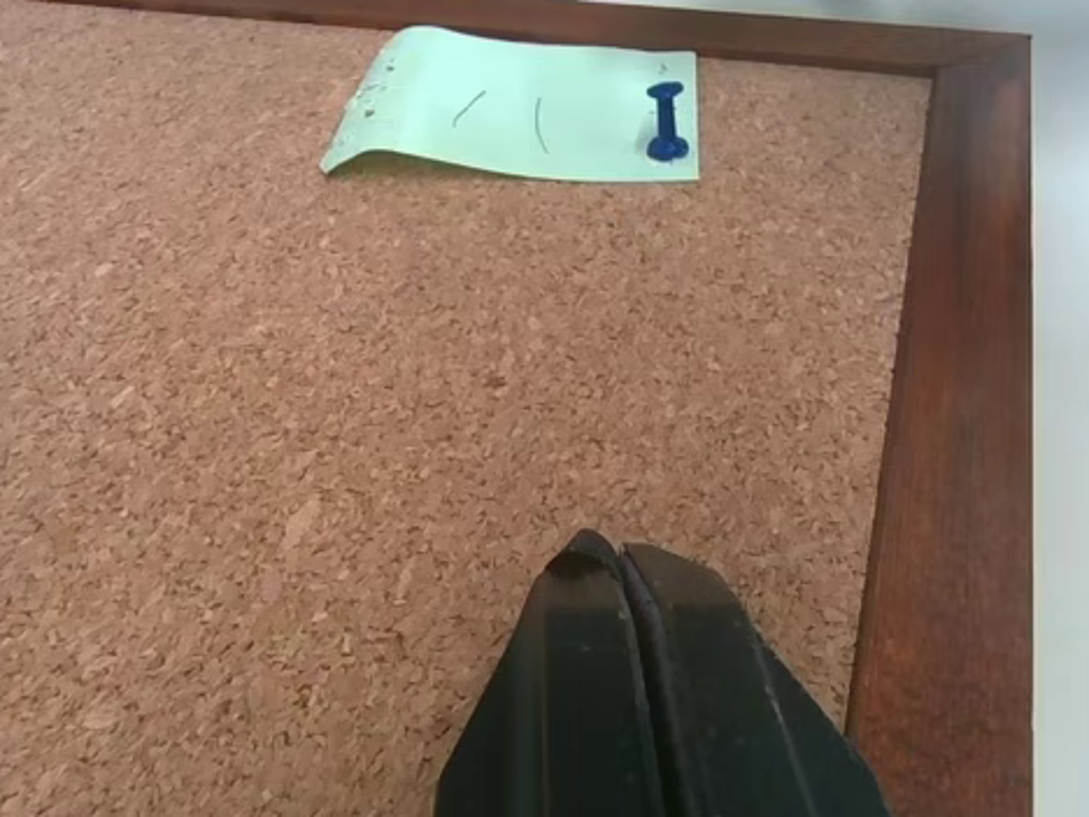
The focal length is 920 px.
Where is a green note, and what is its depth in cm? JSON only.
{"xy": [529, 110], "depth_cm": 18.3}
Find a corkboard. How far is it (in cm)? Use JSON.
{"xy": [203, 443], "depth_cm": 12.8}
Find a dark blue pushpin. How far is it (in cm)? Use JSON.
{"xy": [668, 145], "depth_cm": 17.2}
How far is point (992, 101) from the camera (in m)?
0.173
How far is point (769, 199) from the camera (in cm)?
16.0
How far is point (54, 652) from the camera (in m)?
0.107
